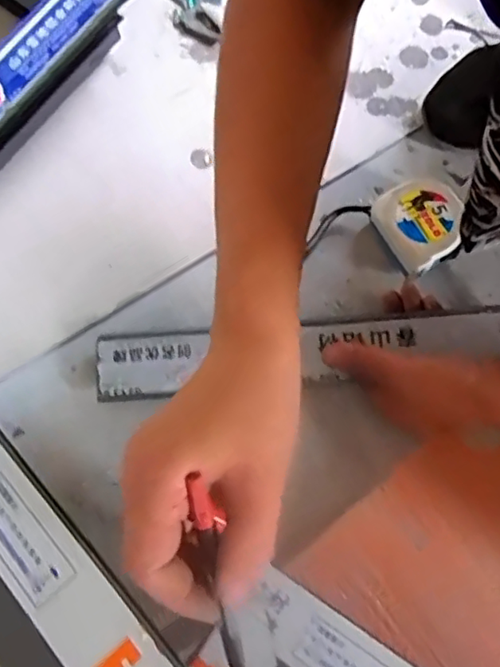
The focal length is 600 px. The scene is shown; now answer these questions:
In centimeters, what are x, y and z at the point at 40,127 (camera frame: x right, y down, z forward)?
(-18.0, -17.7, 51.9)

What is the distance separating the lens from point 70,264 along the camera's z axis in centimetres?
49.0

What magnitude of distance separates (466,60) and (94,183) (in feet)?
1.093

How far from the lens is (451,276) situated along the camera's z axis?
485 mm

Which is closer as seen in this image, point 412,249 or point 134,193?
point 412,249

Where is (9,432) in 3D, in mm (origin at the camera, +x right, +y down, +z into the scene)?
(-184, 76, 461)

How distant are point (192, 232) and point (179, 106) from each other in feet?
0.399

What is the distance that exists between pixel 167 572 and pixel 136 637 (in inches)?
1.96

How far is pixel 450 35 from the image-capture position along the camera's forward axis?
1.765 ft

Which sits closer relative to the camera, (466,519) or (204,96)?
(466,519)

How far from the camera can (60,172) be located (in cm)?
51.1

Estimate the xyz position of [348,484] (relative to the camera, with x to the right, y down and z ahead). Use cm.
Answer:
(7.1, 10.9, 43.0)

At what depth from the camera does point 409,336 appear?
43.7 cm

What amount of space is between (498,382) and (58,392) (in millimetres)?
323

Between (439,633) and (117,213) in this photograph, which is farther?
(117,213)

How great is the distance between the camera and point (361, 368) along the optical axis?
419 millimetres

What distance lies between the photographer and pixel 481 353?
43.4 centimetres

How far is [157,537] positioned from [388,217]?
1.036 feet

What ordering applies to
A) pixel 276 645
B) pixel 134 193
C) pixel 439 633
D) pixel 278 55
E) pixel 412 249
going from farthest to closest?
pixel 134 193
pixel 412 249
pixel 439 633
pixel 276 645
pixel 278 55

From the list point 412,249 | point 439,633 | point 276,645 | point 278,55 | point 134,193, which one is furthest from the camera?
point 134,193

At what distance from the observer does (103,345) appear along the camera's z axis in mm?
463

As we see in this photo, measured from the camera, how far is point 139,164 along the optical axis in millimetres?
515

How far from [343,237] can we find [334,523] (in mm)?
228
